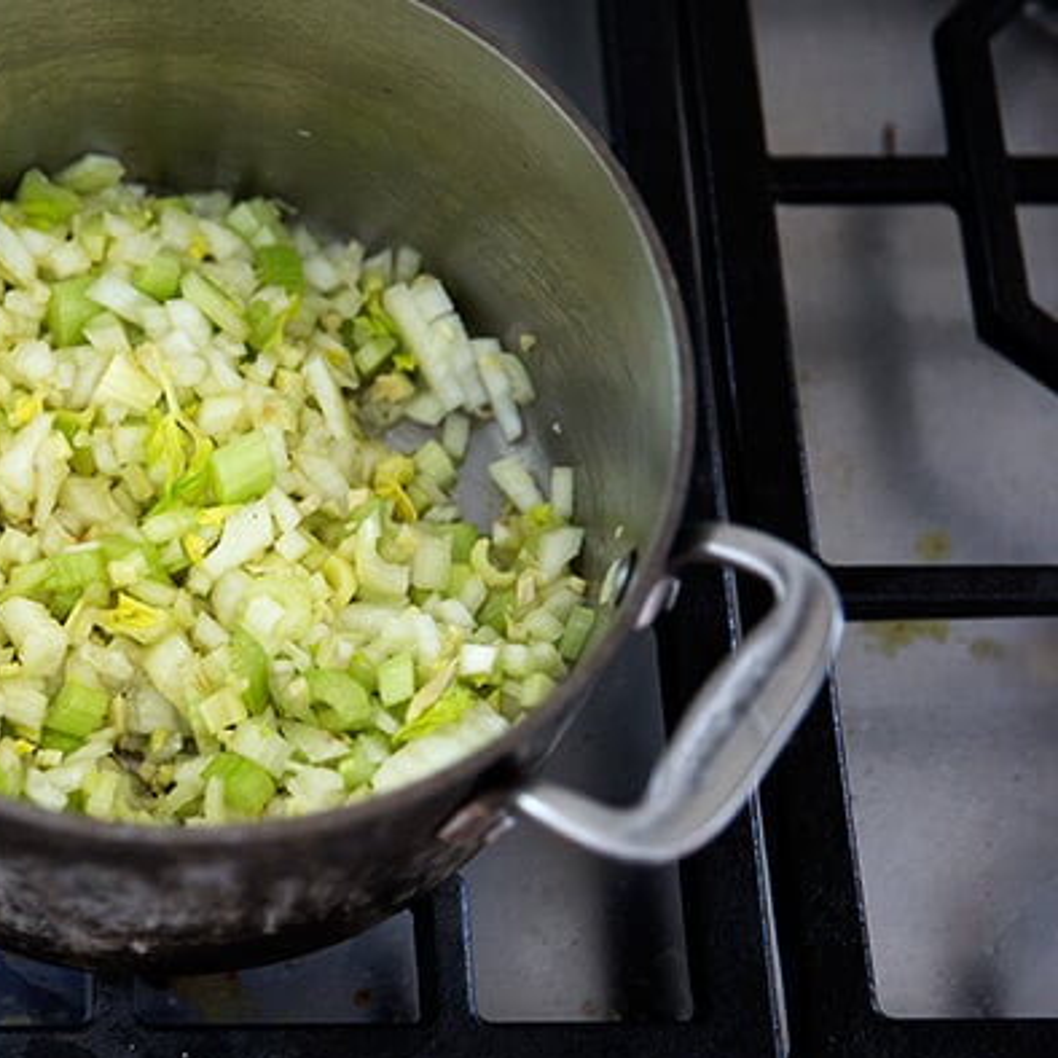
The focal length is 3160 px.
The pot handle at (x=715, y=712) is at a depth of 0.713 m.
